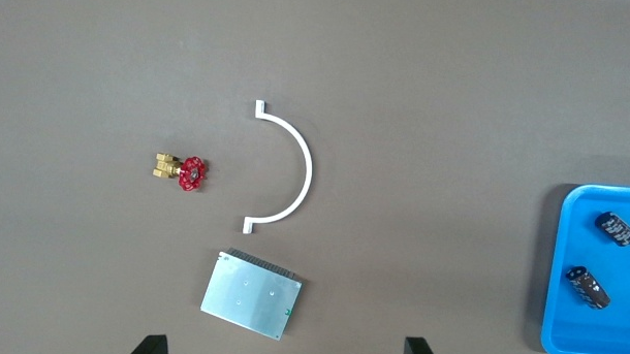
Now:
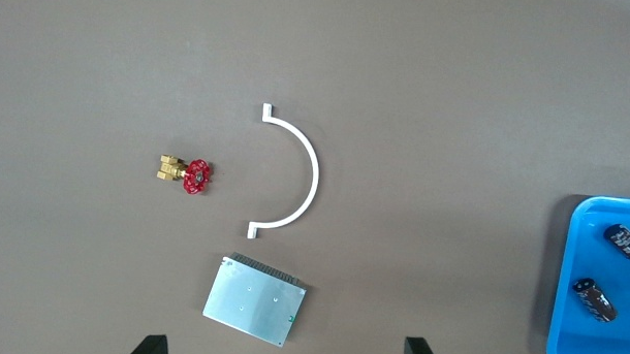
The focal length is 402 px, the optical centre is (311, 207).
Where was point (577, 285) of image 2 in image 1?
[570, 273]
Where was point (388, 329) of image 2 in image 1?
[384, 321]
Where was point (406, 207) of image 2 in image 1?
[399, 200]
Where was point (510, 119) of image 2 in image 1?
[500, 110]
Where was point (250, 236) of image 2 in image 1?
[246, 232]
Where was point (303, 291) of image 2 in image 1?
[298, 284]
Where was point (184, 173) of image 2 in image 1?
[179, 171]
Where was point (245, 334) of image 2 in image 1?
[242, 329]
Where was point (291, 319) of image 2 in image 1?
[288, 312]
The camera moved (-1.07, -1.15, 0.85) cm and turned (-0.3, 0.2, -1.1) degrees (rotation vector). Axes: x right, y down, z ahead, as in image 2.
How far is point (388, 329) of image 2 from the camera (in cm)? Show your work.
Same point in image 1: (384, 321)
Lens distortion: small
Without the rotation = (384, 321) rotated by (0.3, -0.2, 1.1) degrees = (380, 320)
Disparity in y = 320 − 329 = -9 px, too small to triangulate
Depth ≈ 62.2 cm
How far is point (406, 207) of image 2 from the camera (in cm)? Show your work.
Same point in image 1: (399, 200)
Lens distortion: small
Without the rotation = (399, 200) rotated by (0.3, -0.2, 1.1) degrees = (398, 200)
Disparity in x = 398 − 406 = -8 px, too small to triangulate
Depth ≈ 59.6 cm
